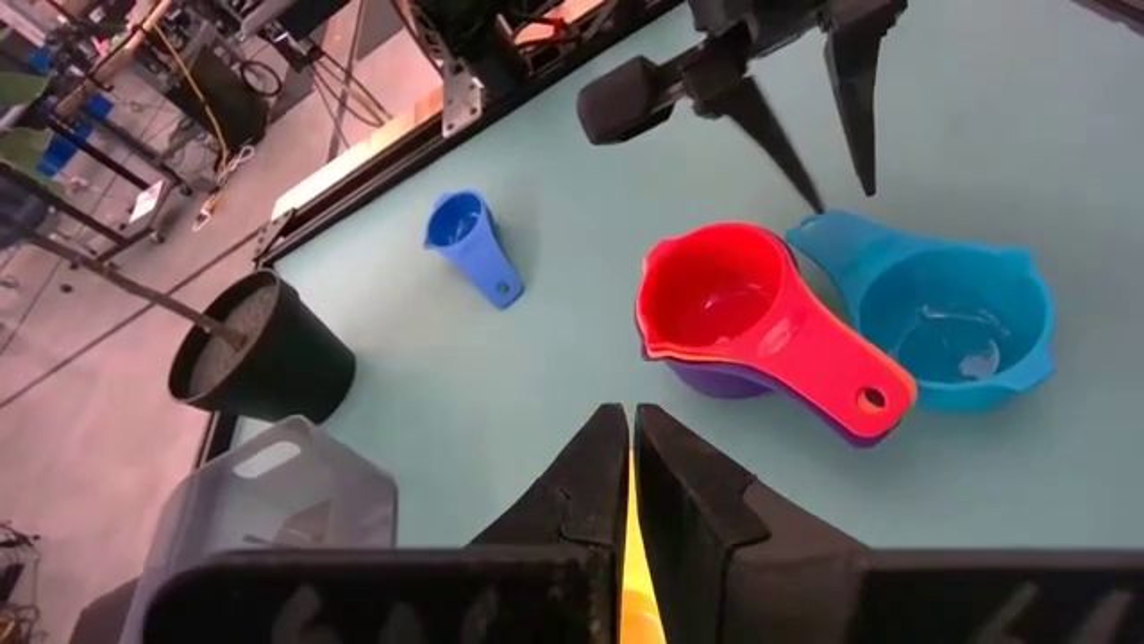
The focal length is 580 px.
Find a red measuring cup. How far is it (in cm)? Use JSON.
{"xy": [728, 310], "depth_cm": 31.3}
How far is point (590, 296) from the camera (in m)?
0.403
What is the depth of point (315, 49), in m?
1.010
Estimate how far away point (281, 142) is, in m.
3.871
